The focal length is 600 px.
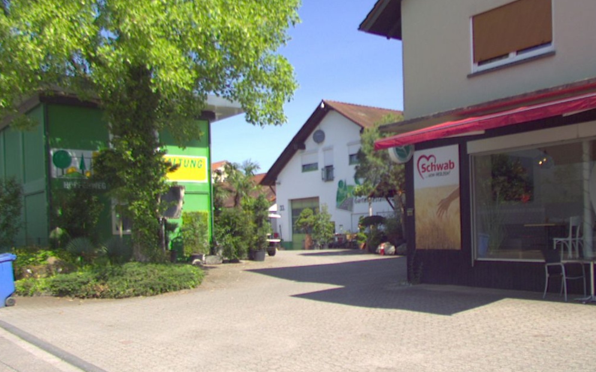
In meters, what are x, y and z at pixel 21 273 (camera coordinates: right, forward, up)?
(-6.50, 14.29, -2.02)

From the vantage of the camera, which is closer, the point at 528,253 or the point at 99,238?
the point at 528,253

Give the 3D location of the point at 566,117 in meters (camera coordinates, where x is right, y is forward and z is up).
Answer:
(4.92, 10.82, 1.21)

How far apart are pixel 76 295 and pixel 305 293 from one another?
507 cm

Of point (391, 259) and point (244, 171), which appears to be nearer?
point (391, 259)

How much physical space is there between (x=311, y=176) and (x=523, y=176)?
29.4 meters

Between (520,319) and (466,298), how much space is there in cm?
222

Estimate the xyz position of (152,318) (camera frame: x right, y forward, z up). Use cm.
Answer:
(-229, 943, -205)

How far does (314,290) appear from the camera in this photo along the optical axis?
12446mm

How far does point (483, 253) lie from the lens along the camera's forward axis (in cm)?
1241

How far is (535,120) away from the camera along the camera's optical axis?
11435 mm

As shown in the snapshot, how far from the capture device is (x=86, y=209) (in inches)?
752

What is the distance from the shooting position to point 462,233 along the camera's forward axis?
12840 millimetres

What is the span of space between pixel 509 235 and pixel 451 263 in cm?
137

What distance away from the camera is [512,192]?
13554 mm

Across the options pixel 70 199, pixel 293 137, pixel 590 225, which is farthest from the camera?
pixel 293 137

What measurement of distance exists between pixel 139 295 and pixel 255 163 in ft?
44.2

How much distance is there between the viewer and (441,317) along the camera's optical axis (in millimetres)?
8293

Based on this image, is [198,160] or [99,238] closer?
[99,238]

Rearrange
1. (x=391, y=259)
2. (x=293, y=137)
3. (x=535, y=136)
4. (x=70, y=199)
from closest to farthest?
1. (x=535, y=136)
2. (x=70, y=199)
3. (x=391, y=259)
4. (x=293, y=137)

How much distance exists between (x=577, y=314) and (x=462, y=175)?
5.49 meters

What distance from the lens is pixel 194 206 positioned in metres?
22.9

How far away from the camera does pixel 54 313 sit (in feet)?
33.9
